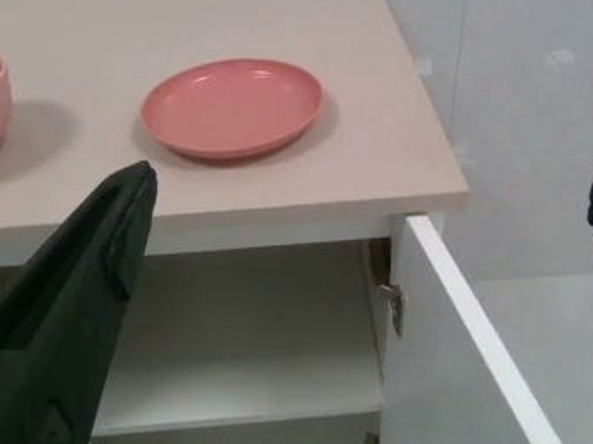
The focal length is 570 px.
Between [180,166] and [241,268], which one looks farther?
[241,268]

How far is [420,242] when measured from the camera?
1.376 ft

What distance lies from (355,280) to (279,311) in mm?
119

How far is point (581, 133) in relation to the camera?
1131 mm

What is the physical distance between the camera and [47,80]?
0.617 m

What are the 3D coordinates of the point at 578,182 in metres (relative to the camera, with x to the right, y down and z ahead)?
(0.632, -0.088, 1.223)

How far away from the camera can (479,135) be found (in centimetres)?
113.0

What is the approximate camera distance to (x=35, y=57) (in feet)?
2.165

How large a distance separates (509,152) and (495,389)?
0.923 metres

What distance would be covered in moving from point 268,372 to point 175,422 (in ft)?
0.410

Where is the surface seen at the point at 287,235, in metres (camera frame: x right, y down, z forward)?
(-0.007, 0.011, 0.461)

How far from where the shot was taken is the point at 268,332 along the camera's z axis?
0.778m

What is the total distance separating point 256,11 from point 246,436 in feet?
2.169

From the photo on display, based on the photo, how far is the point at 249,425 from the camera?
957mm

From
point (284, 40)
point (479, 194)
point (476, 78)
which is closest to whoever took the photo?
point (284, 40)

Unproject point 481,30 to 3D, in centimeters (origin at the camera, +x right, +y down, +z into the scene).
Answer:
(32.5, -33.7, 95.8)

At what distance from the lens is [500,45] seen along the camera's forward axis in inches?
38.63

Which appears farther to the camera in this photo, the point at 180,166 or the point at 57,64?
the point at 57,64

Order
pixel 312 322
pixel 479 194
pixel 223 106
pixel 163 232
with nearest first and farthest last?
pixel 163 232
pixel 223 106
pixel 312 322
pixel 479 194

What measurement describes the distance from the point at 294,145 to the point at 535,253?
42.59 inches

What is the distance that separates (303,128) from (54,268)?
1.314 ft

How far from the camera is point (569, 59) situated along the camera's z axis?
3.295 ft

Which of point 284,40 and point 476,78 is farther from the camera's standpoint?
point 476,78
